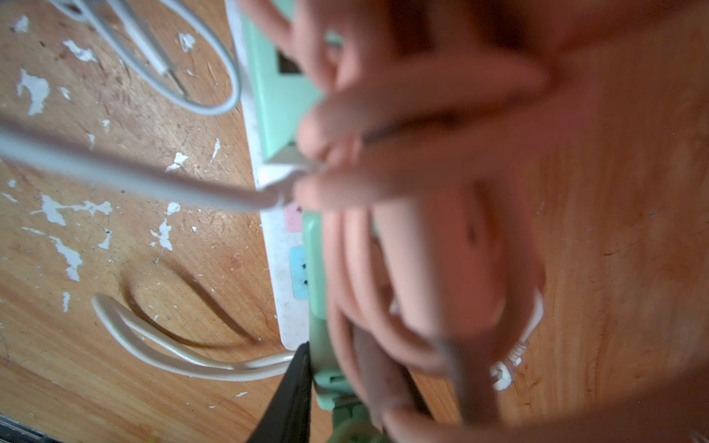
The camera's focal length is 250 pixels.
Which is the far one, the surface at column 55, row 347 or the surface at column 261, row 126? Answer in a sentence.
The surface at column 55, row 347 is the more distant one.
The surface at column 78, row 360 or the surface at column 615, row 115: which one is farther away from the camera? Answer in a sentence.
My answer is the surface at column 78, row 360.
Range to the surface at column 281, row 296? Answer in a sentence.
It's roughly 5.4 inches from the lens.
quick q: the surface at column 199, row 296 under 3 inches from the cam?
No.
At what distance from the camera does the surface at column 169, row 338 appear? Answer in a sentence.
Its depth is about 7.3 inches.
